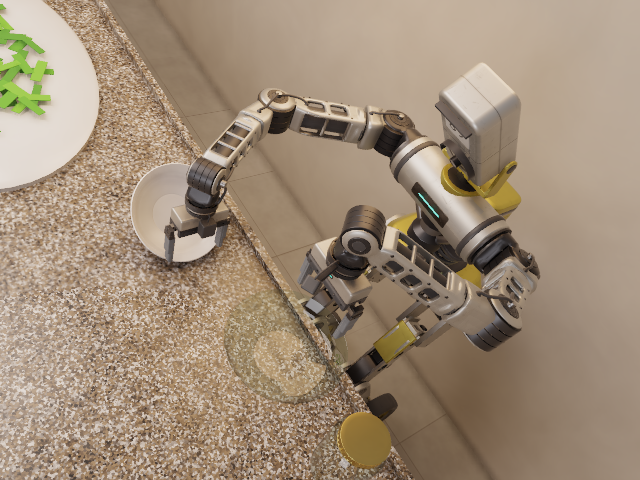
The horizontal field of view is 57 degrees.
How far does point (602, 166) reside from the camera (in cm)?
149.3

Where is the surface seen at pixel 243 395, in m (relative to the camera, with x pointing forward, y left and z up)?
(1.154, 0.151, -0.307)

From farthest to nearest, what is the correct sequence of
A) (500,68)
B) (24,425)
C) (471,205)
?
(500,68), (471,205), (24,425)

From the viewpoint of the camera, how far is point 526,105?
5.319 ft

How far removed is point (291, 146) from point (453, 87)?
1640 millimetres

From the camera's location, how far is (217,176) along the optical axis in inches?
44.00

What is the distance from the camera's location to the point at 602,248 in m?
1.55

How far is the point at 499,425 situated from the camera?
2.05 metres

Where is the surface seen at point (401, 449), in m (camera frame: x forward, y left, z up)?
(2.113, -0.295, -0.758)

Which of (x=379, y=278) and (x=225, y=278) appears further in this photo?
(x=379, y=278)

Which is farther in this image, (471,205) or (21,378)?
(471,205)

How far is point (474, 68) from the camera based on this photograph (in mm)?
1045

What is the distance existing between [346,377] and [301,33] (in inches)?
62.71

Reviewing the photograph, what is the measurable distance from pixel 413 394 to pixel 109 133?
1.48 metres

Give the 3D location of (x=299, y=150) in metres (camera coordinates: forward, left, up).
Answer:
(2.590, 0.091, 0.397)

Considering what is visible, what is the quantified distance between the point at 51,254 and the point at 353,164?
1332mm

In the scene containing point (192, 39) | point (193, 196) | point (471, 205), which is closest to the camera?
point (193, 196)

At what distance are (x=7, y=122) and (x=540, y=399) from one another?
171.2 cm

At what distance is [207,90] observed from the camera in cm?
303.5

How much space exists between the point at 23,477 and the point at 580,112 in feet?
4.80

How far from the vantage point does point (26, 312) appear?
112.7cm

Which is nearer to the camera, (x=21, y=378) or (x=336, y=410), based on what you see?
(x=21, y=378)

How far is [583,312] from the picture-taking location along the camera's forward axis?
5.424 feet
